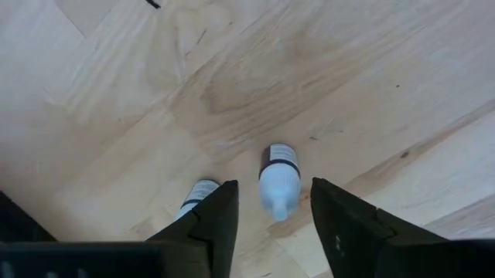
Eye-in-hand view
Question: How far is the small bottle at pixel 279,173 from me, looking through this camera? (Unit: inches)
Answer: 4.0

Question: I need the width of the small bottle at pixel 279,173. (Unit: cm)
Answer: 1.6

